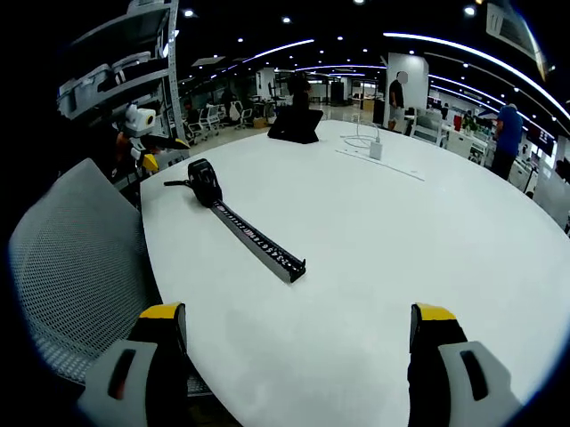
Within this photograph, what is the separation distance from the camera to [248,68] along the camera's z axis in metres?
4.780

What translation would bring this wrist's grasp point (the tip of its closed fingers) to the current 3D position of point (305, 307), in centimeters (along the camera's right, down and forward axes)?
(1.0, 3.6, 6.7)

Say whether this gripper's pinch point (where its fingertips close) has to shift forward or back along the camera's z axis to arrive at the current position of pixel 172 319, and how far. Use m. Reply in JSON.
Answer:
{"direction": "back", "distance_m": 0.049}

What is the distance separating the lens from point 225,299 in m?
0.201

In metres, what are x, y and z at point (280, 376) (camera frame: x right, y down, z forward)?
(-0.012, 0.148, 0.131)

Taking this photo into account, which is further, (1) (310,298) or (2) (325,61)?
(2) (325,61)

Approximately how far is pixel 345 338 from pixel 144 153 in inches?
19.13

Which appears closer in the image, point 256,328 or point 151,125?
point 256,328

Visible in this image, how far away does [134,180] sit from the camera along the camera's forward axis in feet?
2.668

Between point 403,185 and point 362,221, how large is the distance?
0.210 metres

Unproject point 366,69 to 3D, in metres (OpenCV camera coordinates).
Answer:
(2.440, -4.916, 4.458)

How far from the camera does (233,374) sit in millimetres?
129

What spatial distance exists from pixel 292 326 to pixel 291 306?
2.4 centimetres

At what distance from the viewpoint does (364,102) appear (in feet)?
15.910

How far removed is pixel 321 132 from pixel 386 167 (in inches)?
17.92

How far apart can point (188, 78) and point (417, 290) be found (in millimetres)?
7149

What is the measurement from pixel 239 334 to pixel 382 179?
0.445 meters

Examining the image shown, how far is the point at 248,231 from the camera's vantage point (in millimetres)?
277

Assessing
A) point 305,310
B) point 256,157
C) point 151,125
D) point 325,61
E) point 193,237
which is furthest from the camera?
point 325,61

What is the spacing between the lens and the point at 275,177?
444 mm

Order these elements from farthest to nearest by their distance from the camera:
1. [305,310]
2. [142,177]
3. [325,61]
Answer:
[325,61]
[142,177]
[305,310]

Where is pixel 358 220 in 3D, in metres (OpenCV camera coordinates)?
(0.111, 0.003, 0.307)

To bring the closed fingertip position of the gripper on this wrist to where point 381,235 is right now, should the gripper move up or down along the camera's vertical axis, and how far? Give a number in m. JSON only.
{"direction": "up", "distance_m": 0.035}

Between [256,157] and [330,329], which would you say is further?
[256,157]

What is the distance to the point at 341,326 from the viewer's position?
0.171m

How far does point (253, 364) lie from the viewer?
5.53 inches

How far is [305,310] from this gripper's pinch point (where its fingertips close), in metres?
0.076
